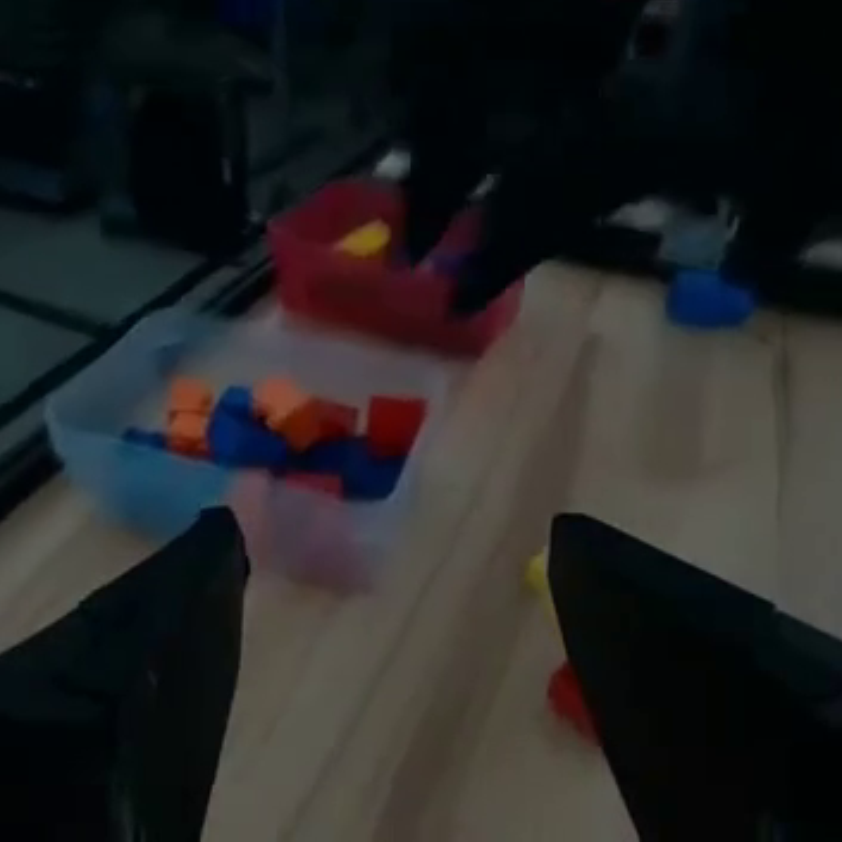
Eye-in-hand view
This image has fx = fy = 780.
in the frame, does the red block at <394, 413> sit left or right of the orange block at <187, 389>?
Right.
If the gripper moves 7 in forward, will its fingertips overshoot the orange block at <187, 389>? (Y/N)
N.
